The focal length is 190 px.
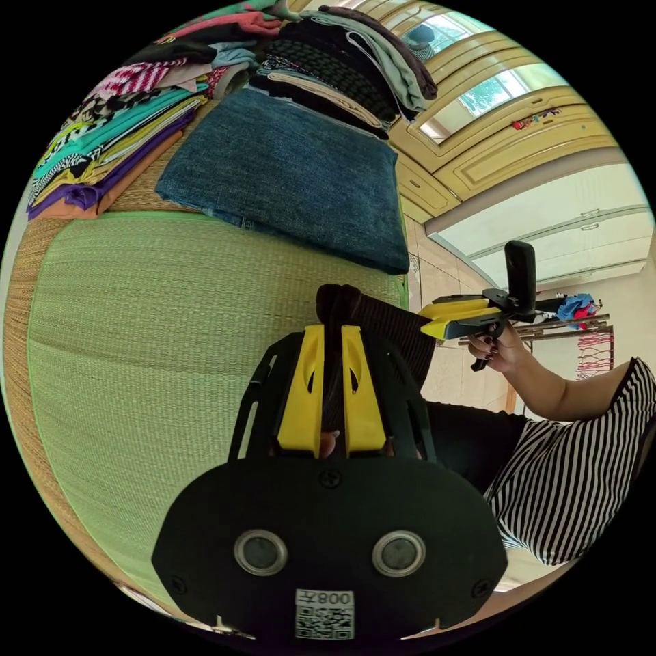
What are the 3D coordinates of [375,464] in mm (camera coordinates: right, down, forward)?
(14, 40, 51)

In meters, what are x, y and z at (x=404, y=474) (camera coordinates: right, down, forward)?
(0.022, 0.042, 0.047)

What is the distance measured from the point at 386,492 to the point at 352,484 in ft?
0.034

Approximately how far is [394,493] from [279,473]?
3.4 centimetres

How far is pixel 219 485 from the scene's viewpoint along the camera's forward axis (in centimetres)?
4.3

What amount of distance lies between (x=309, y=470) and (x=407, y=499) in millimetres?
31

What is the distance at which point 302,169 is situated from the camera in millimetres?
134

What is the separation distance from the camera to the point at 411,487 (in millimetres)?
43

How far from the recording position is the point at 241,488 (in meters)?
0.043

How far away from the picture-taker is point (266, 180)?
0.404 feet

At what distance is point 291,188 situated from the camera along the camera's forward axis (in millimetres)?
135

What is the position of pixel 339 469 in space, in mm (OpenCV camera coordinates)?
(2, 40, 50)

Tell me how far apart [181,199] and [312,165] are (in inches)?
4.65

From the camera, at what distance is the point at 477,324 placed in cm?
16.5

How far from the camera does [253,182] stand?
0.390 ft

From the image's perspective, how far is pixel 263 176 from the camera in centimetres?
12.1

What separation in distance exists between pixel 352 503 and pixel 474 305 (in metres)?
0.230
